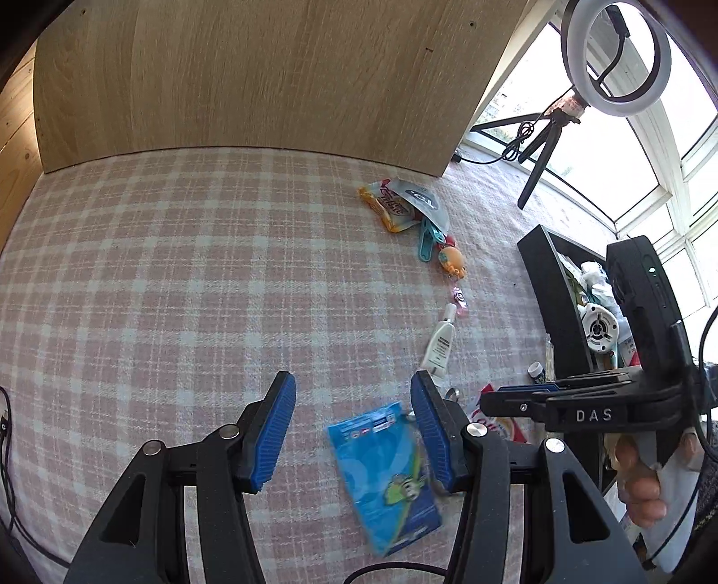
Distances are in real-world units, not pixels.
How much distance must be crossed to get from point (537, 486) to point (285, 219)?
9.73 inches

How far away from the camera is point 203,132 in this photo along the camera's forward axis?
0.25 m

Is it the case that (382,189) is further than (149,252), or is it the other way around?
(382,189)

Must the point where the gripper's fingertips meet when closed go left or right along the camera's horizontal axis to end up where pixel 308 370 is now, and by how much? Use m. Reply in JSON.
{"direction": "left", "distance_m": 0.033}

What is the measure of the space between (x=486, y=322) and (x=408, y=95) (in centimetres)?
28.1

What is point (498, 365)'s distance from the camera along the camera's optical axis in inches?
9.41

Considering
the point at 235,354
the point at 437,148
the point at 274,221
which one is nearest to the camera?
the point at 235,354

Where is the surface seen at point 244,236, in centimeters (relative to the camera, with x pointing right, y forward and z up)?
(-9.2, 21.0, 5.5)

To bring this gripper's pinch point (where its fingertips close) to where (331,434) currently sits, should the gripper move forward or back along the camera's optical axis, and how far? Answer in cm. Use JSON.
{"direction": "forward", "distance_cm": 4.0}

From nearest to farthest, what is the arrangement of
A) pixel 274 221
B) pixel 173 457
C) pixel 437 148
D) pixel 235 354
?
pixel 173 457 < pixel 235 354 < pixel 274 221 < pixel 437 148

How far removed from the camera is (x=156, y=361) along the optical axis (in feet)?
0.49

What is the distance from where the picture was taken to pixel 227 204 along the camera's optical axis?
8.66 inches

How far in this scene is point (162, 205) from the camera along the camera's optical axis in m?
0.20

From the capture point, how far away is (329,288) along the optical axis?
212 millimetres

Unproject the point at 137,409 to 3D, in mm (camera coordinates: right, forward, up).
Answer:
(-150, 133, -73)

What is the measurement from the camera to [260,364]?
0.17m

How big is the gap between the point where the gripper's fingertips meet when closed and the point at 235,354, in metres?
0.09

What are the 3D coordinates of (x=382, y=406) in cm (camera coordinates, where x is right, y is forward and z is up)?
(1.8, 18.7, -7.3)

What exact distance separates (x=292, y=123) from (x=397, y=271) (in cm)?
21.7

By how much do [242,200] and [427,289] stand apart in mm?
190

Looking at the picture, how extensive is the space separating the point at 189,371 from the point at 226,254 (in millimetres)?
95

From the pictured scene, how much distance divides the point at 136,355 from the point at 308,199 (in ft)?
0.67

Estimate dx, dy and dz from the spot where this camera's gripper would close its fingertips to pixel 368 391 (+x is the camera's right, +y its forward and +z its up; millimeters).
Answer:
(9, 58, -28)

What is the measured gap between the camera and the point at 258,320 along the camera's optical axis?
0.19 m

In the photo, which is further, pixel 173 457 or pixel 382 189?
pixel 382 189

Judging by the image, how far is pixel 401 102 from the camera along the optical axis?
0.27m

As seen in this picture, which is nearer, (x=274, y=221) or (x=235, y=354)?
(x=235, y=354)
